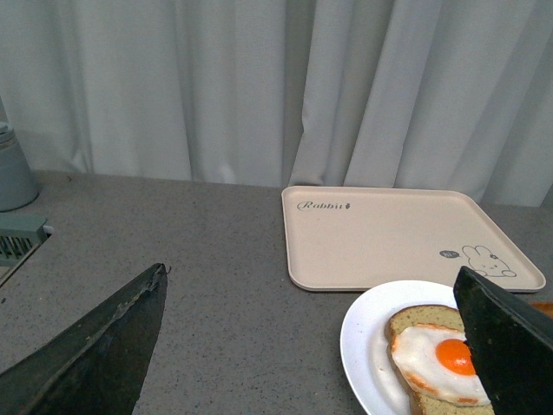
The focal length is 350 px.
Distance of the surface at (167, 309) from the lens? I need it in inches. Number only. 16.5
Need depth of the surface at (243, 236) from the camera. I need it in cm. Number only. 55.2
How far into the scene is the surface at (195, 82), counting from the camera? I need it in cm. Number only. 58.9
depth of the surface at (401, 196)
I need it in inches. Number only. 27.2
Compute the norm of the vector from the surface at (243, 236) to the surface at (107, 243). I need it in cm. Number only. 20.5
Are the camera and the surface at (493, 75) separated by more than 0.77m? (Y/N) N.
